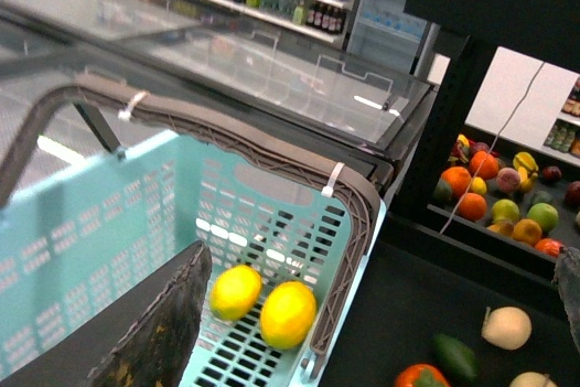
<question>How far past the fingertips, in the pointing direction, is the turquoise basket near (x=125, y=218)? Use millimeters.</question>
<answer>The turquoise basket near (x=125, y=218) is 303 millimeters ahead.</answer>
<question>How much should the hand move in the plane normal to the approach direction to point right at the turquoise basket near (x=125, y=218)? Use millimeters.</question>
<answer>It's 244 millimeters to the left and 215 millimeters down in the gripper's frame.</answer>
